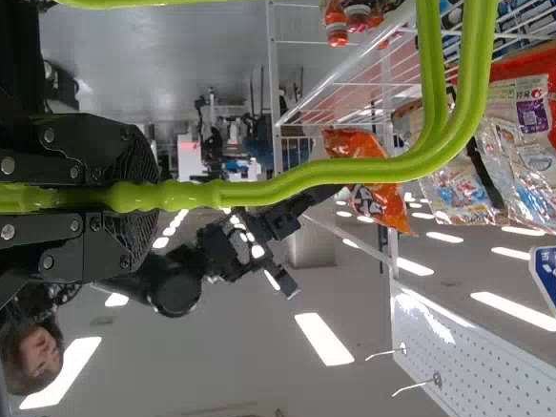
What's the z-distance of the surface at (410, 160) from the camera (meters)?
0.143 meters
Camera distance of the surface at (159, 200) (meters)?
0.147 meters
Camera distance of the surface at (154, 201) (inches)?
5.8 inches
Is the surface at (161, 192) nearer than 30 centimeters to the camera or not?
Yes
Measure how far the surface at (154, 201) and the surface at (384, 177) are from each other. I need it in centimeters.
9.1 centimeters
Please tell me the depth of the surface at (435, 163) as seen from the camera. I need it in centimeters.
14.2 centimeters
